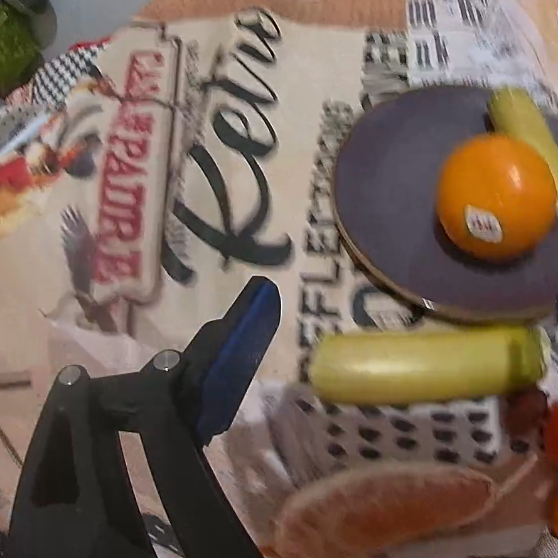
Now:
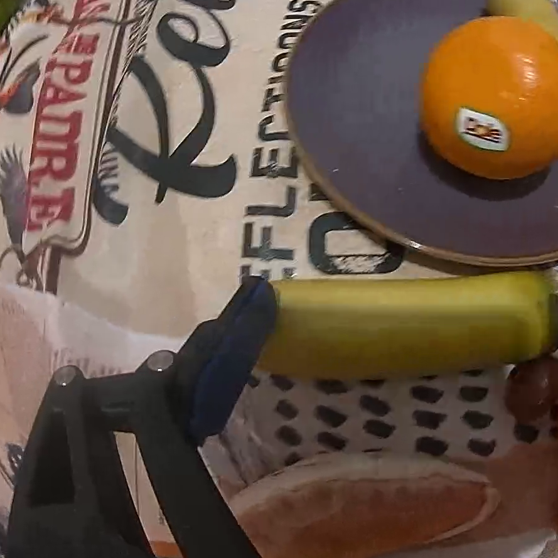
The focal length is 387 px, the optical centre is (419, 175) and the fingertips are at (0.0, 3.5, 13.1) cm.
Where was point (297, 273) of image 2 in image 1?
[345, 330]
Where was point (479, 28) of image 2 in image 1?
[482, 150]
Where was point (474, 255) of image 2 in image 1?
[477, 313]
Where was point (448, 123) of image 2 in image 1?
[458, 217]
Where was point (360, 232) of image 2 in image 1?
[392, 298]
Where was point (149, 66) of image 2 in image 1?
[209, 154]
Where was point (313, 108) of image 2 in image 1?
[352, 202]
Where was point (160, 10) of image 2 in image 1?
[213, 102]
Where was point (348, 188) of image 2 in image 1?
[381, 263]
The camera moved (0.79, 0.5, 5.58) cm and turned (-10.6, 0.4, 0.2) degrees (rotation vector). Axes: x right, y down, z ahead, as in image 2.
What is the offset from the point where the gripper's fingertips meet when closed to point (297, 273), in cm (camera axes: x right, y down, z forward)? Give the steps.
In image 1: (345, 330)
Lens distortion: large, but it mostly cancels out here
Corrected for the turn = (345, 330) rotated by (10.6, -0.4, -0.2) degrees = (347, 252)
Shift in x = 347 − 297 = 50 px
Pixels from centre = 347 − 419 = -72 px
Depth = (focal length × move right − pixels from centre × move ahead) / shift = (387 × 0.79 − (-72) × 5.58) / 50 = (305.73 − (-401.76)) / 50 = 707.49 / 50 = 14.1 cm
Right of the camera ≈ -4.7 cm
Down from the camera ≈ 3.8 cm
Offset = (right, down, depth) − fingertips = (-4.7, 3.8, 14.1) − (0.0, 3.5, 13.1) = (-4.7, 0.3, 1.0) cm
Between the fingers? maybe
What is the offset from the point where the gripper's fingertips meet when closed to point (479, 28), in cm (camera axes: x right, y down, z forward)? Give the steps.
In image 1: (482, 150)
Lens distortion: too large to triangulate
Estimated depth ≈ 14.2 cm
Right of the camera ≈ 2.4 cm
Down from the camera ≈ -5.7 cm
Offset = (right, down, depth) − fingertips = (2.4, -5.7, 14.2) − (0.0, 3.5, 13.1) = (2.4, -9.2, 1.1) cm
Between the fingers? no
